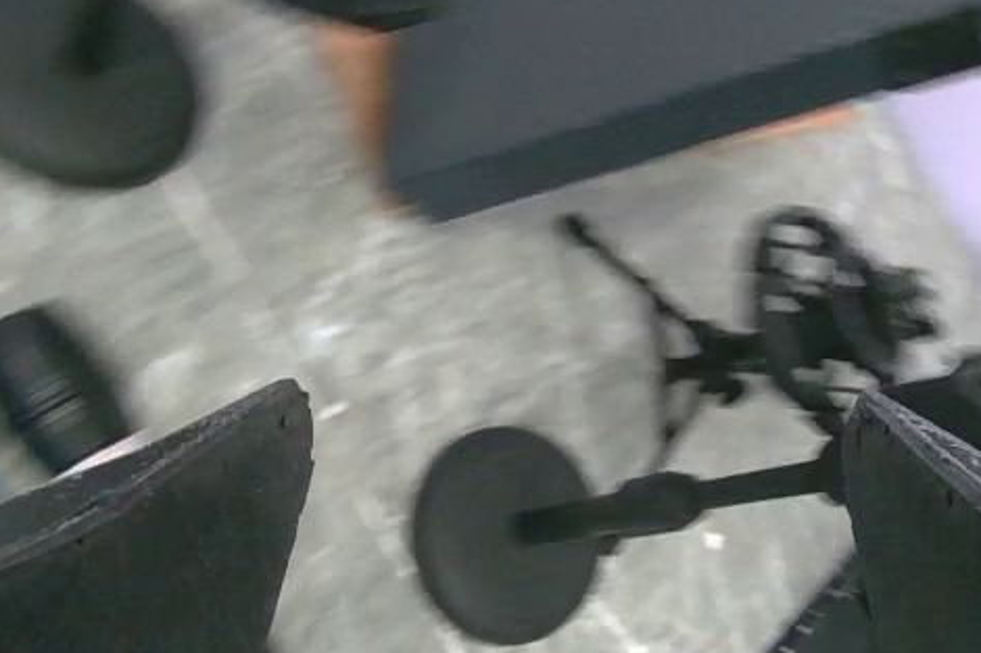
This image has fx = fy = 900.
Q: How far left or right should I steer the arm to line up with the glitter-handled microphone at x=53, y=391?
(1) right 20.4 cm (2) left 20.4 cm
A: (2)
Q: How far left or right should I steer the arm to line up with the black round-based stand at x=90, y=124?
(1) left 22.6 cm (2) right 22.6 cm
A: (1)
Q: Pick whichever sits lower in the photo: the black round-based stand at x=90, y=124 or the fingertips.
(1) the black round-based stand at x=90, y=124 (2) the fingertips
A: (2)
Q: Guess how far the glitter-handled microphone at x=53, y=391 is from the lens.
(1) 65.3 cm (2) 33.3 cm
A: (2)
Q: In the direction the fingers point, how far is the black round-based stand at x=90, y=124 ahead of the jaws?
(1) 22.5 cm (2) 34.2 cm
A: (1)
